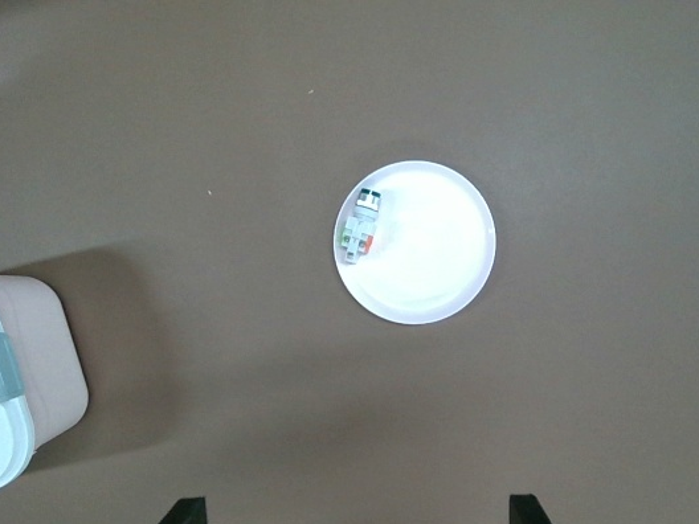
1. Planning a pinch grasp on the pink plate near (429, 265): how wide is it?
18.5 cm.
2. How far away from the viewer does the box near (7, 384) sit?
48.8 cm.
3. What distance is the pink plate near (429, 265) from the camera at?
60.2 cm.
